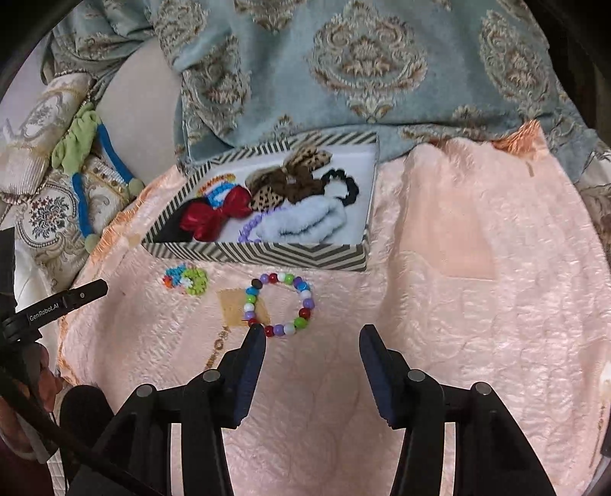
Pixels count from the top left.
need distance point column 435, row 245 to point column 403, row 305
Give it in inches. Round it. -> 3
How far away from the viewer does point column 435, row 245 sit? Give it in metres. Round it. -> 0.19
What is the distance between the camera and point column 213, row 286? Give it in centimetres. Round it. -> 25
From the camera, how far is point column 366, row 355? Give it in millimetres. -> 101
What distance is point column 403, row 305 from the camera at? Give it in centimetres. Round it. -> 15
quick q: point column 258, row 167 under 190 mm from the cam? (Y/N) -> N
